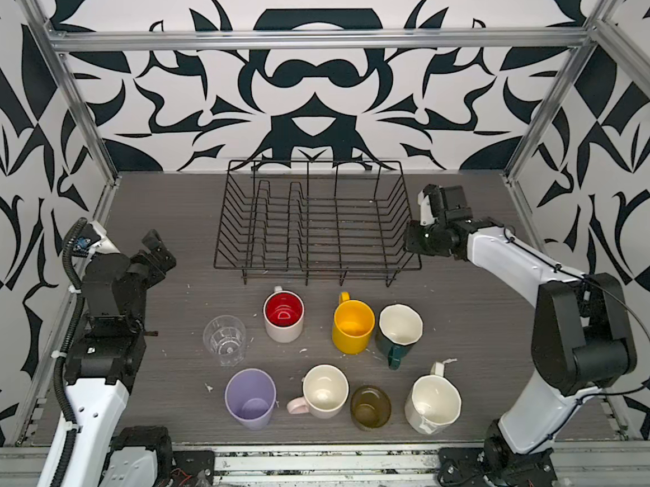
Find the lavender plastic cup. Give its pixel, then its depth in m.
(250, 398), 0.834 m
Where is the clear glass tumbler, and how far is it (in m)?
(224, 338), 0.910 m
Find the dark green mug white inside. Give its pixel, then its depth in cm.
(401, 324), 85.4 cm
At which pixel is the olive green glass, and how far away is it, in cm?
(370, 407), 82.3 cm
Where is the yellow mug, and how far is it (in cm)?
(353, 322), 91.4 cm
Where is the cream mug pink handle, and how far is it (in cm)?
(325, 388), 83.8 cm
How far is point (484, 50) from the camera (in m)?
0.997
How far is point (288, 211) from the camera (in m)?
1.080
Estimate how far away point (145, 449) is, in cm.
63.7
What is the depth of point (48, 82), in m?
1.006
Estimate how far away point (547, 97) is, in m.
1.074
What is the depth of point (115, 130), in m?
1.173
